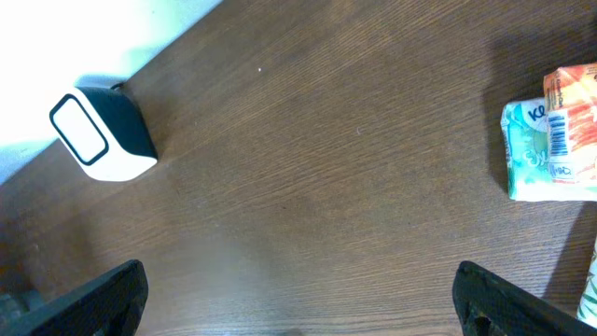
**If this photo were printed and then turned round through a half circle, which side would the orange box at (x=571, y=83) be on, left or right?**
Left

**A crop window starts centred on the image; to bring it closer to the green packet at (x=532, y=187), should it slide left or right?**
Right

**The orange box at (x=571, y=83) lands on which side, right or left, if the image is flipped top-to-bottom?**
Right

